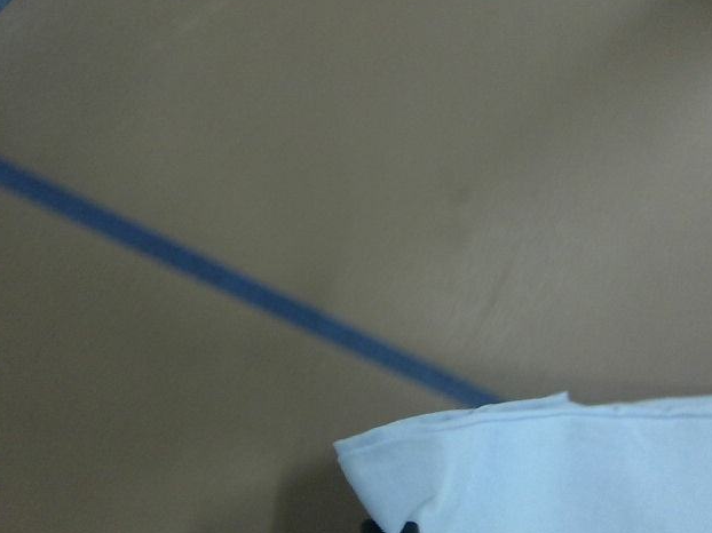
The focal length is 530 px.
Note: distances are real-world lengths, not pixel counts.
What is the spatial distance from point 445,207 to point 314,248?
0.240 ft

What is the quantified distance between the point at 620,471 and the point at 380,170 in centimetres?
17.9

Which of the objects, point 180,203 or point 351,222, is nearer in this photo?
point 180,203

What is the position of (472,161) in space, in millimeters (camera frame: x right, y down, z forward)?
(61, -55, 280)

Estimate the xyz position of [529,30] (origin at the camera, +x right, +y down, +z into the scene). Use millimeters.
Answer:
(107, -146, 329)

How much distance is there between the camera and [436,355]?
0.781ft

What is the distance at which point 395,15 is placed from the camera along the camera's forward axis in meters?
0.30

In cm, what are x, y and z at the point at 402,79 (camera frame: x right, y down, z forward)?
(2.5, -10.0, 28.4)

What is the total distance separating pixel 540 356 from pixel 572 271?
0.05 meters

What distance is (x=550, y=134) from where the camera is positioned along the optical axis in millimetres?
305

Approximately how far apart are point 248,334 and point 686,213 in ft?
0.89

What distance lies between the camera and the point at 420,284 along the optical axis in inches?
9.74

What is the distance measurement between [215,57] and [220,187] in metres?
0.07

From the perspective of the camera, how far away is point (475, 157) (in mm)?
282

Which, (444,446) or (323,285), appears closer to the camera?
(444,446)

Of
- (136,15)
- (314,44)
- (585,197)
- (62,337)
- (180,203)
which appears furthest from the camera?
(585,197)

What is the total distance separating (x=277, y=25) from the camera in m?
0.27

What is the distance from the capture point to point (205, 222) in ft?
0.74

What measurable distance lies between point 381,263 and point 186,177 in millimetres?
94

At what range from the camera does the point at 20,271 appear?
195mm

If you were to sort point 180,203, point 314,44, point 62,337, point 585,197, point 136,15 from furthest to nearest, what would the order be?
point 585,197 > point 314,44 > point 136,15 > point 180,203 > point 62,337

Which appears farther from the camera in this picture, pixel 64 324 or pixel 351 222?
pixel 351 222

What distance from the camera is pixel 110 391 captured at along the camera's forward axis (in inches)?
7.57
